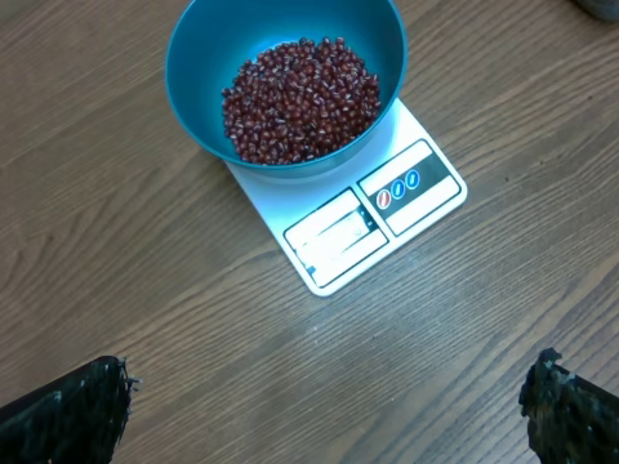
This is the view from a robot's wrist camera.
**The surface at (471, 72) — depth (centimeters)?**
The camera is 37.6 centimeters from the surface at (471, 72).

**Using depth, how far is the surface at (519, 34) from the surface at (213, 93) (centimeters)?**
About 28.5 centimeters, straight-line.

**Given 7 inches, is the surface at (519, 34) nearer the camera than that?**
no

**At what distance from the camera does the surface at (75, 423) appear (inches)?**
Approximately 3.1 inches.

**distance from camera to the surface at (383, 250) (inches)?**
Looks like 13.1 inches.

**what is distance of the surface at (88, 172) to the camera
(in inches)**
16.1 inches from the camera.

